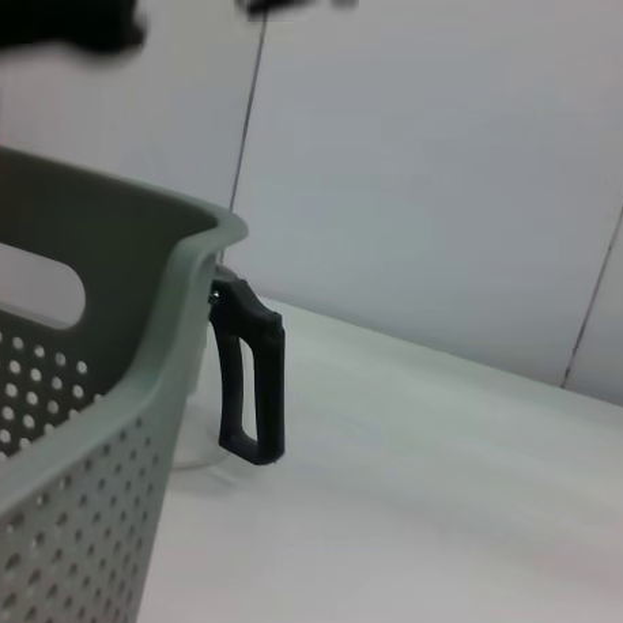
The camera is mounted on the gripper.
Q1. From the camera's view, compared with the grey-green perforated storage bin at x=19, y=434, is the black handle at x=241, y=318 right or left?
A1. Right.

Q2. Looking from the black handle at x=241, y=318 in the image, is the grey-green perforated storage bin at x=19, y=434 up or down?
A2. Down.

